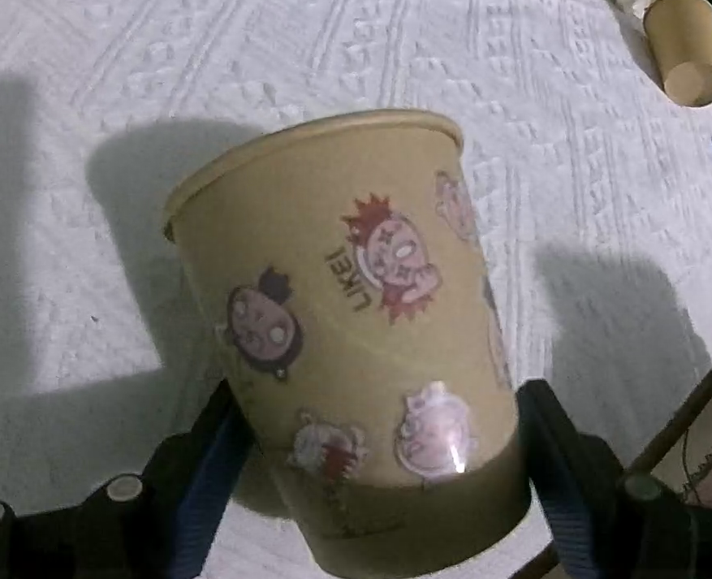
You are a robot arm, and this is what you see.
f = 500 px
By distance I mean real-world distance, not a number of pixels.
Q: Point x=409, y=193 is how far from point x=239, y=406? No need to be exact. Answer in a sentence.
A: A straight line from point x=239, y=406 to point x=409, y=193 would be 2 in long.
Q: Give the depth of point x=278, y=416 relative to the camera. No need to be exact. Answer in a sentence.
A: The estimated depth of point x=278, y=416 from the camera is 3 in.
Q: depth from camera for point x=117, y=466
No need to be exact. Answer in a sentence.
A: From the viewpoint of this photo, point x=117, y=466 is 4 in away.
